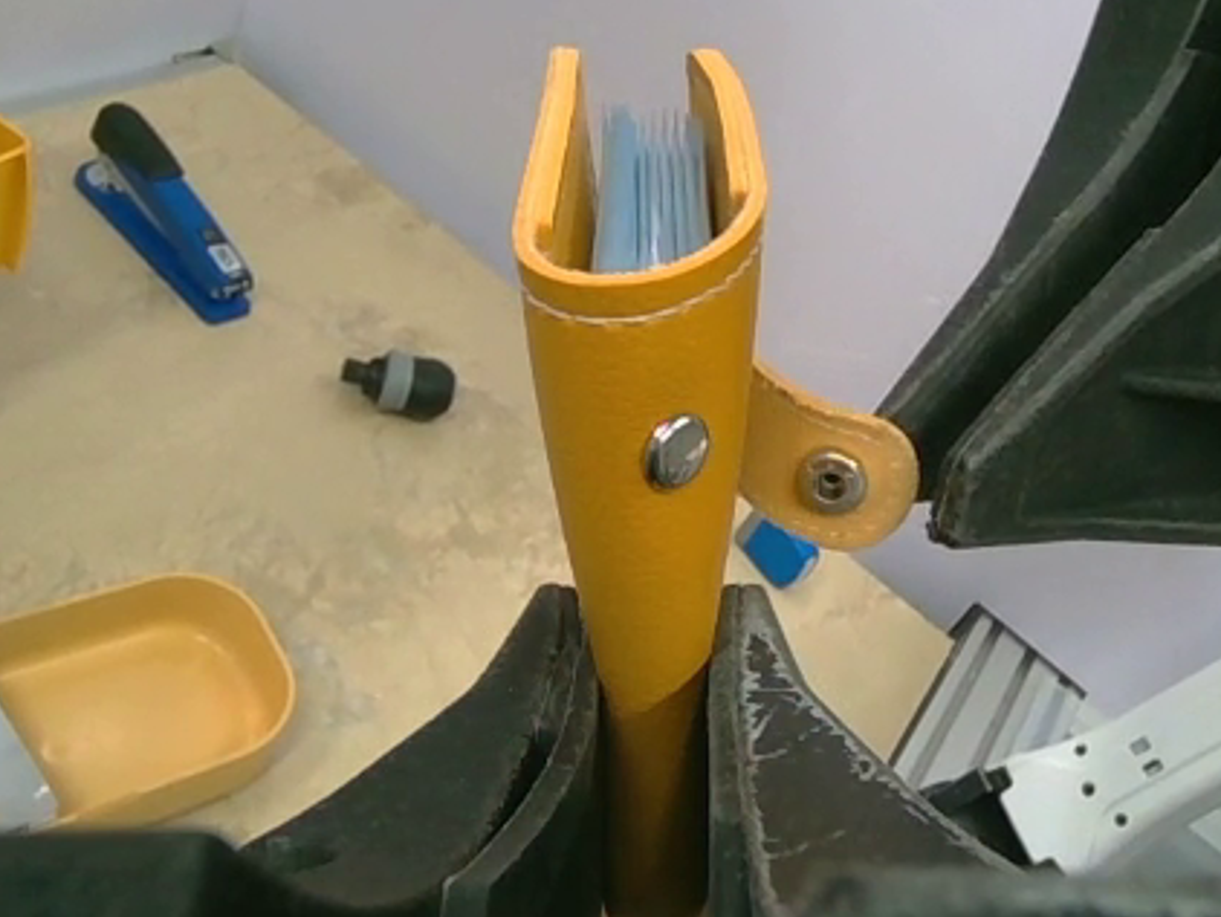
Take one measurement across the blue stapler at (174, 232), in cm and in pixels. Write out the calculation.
Actual span ≈ 14.8 cm
Edges: (92, 131), (242, 315)
Apparent span = sqrt((242 - 92)^2 + (315 - 131)^2) = 237 px
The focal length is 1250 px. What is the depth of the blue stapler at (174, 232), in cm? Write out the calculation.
Distance = focal length * actual span / apparent span = 1250 * 14.8 / 237 = 78.1 cm
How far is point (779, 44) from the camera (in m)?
0.79
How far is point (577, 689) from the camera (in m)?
0.11
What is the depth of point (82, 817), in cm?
49.4
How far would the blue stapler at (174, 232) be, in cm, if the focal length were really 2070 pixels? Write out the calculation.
Distance = focal length * actual span / apparent span = 2070 * 14.8 / 237 = 129.3 cm
